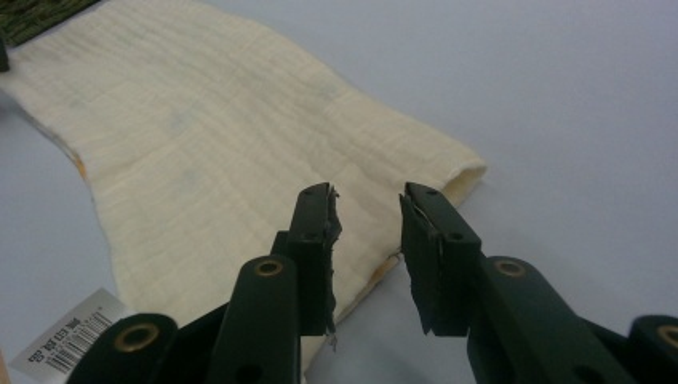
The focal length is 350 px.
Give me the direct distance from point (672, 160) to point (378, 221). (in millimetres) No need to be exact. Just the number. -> 123
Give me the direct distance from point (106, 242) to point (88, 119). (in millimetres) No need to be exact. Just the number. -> 109
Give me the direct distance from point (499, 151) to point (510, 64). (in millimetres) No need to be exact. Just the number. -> 60
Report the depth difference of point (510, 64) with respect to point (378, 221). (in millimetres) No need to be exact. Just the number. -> 52
